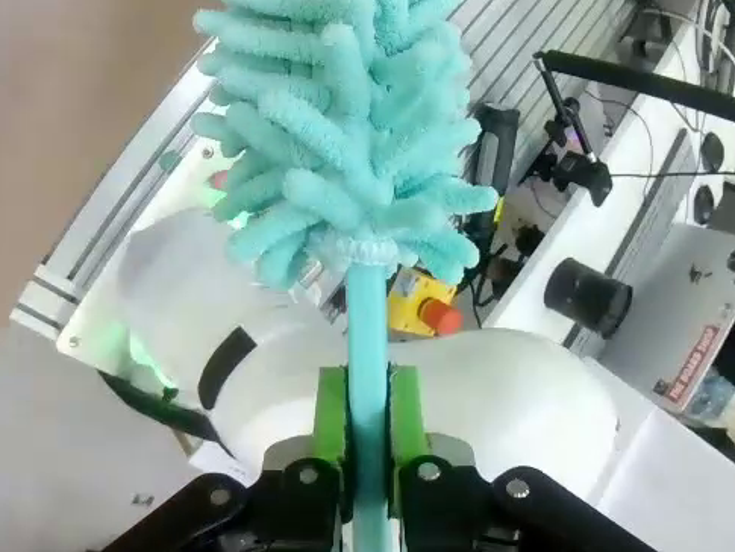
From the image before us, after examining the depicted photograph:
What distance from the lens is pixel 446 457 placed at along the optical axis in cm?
11.9

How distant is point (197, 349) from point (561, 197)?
55.9 centimetres

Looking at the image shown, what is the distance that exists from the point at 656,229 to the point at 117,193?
2.861ft

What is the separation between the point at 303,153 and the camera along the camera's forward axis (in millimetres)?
122

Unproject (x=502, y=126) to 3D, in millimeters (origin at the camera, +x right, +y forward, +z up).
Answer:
(167, 649, 184)

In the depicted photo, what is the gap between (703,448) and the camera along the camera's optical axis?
531 mm

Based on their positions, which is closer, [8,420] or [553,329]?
[553,329]

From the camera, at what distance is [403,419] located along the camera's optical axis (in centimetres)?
13.0

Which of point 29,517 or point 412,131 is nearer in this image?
point 412,131

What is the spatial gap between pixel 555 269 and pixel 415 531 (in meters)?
0.69

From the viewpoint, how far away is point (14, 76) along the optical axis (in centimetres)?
23.2

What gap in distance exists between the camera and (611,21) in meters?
0.75

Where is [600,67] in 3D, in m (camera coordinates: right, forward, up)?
(0.233, 0.489, 0.207)

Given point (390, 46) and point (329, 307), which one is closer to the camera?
point (390, 46)

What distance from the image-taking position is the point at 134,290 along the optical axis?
0.44 m

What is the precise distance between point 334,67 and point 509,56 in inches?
24.29

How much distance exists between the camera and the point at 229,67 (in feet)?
0.42
